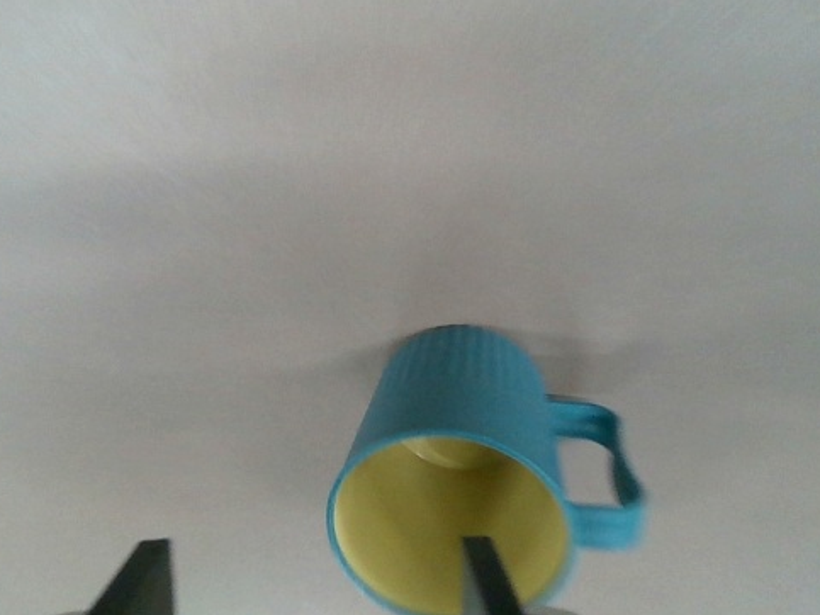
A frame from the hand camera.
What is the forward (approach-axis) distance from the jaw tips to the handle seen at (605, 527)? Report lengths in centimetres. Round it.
9
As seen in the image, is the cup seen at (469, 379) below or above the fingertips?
above
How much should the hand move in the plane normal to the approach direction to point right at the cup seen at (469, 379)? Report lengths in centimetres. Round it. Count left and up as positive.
-5, 3
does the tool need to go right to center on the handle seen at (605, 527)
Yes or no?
yes
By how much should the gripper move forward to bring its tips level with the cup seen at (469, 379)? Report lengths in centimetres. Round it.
7
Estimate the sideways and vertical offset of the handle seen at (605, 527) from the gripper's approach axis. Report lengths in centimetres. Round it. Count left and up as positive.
-11, -3
